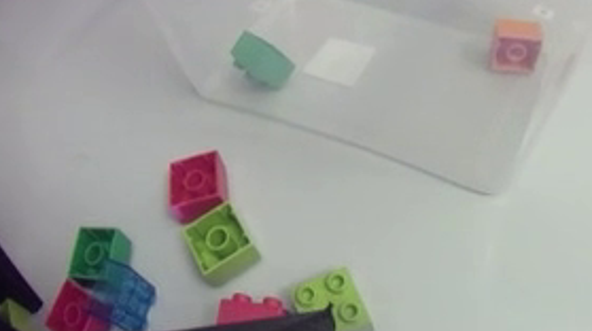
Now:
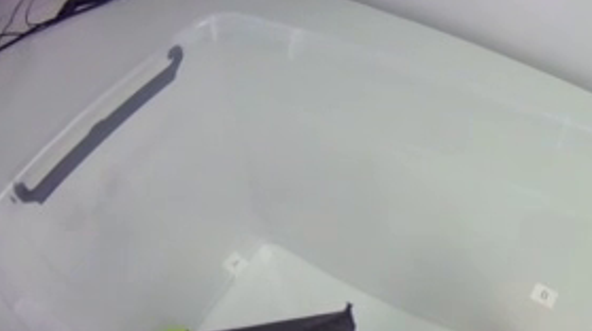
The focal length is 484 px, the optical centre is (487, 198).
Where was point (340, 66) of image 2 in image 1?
out of view
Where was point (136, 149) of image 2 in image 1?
out of view
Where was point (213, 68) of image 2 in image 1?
out of view
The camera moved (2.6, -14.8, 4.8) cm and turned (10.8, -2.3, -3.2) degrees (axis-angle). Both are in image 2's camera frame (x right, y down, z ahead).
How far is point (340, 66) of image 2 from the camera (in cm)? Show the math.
Match in image 1: out of view, so can't triangulate
Estimated depth ≈ 22.2 cm
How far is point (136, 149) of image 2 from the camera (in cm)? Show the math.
Match in image 1: out of view, so can't triangulate
Estimated depth ≈ 20.9 cm
